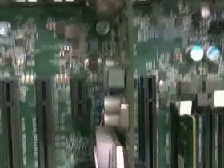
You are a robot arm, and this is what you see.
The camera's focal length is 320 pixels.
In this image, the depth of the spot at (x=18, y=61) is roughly 0.18 metres.
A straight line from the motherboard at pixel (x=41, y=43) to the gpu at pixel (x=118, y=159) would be 0.09 metres long.
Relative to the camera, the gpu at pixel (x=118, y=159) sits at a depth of 0.12 metres.
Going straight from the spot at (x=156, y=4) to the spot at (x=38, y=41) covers 0.07 metres.
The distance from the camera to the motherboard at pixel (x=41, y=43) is 0.19 metres.
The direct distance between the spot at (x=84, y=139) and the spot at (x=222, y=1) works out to 0.12 metres.
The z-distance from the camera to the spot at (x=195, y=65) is 0.20 metres.
